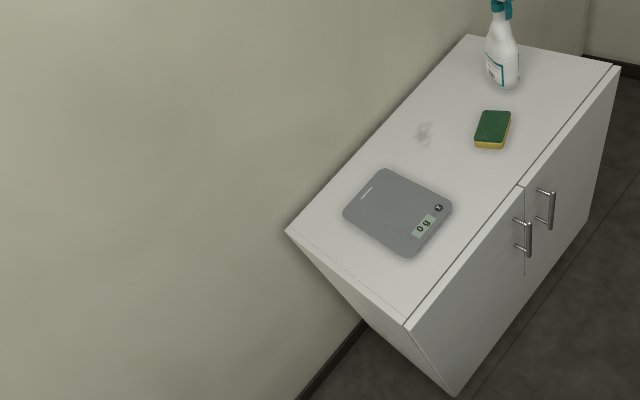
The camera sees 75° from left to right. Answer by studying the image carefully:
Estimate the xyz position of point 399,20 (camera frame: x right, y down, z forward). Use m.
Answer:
(0.201, -0.453, 1.046)

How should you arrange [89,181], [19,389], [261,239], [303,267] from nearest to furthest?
1. [89,181]
2. [19,389]
3. [261,239]
4. [303,267]

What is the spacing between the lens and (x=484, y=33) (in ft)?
4.347

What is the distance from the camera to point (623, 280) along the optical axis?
1.436 m

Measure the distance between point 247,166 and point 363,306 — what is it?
511 mm

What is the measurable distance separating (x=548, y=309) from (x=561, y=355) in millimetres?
158

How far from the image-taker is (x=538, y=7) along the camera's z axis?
147.9cm

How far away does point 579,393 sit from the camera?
131.1cm

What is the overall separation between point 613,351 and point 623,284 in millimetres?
240

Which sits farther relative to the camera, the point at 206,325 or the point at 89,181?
the point at 206,325

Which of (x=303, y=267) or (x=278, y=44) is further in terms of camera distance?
(x=303, y=267)

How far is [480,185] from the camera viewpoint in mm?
939

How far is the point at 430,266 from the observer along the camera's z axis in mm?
878

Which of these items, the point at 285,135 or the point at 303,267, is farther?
the point at 303,267

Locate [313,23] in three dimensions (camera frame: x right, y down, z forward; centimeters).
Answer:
(-1.4, -37.5, 88.0)

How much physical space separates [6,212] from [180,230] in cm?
30.8

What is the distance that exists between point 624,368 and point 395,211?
0.988 m

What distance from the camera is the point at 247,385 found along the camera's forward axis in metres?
1.316

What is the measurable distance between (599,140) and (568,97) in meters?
0.247

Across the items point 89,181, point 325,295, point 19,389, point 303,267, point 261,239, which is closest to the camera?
point 89,181

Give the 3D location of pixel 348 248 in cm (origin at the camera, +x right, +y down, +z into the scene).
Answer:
(6.7, 11.5, 98.0)

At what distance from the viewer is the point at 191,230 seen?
0.907 meters

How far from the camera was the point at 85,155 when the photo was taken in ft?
2.283
